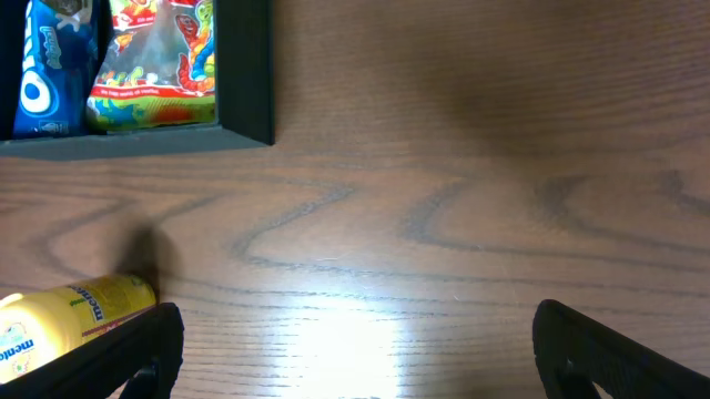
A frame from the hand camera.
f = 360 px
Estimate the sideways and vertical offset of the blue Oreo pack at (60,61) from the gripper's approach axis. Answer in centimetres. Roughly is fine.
22 centimetres to the left, 5 centimetres up
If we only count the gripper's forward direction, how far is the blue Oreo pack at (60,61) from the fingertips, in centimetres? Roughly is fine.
~21 centimetres
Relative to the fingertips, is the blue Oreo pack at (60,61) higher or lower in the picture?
higher
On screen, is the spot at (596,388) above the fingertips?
no
